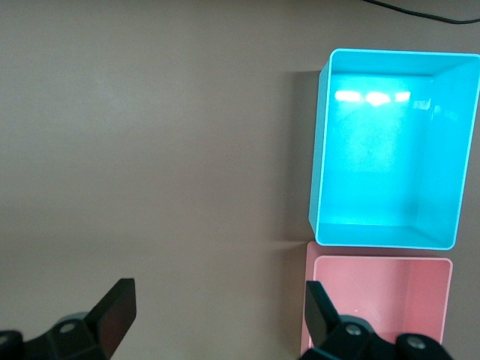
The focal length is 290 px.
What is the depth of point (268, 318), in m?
0.62
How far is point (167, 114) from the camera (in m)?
0.56
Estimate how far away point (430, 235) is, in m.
0.54
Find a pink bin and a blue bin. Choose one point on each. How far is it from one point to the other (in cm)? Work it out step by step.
Pink bin: pixel (399, 292), depth ≈ 60.2 cm
Blue bin: pixel (395, 112), depth ≈ 55.9 cm
Gap across the image ≈ 36.9 cm
Depth gap = 60.2 - 55.9 = 4.3 cm
Straight-line distance = √(gap across the image² + depth gap²) = √(36.9² + 4.3²) = 37.1 cm
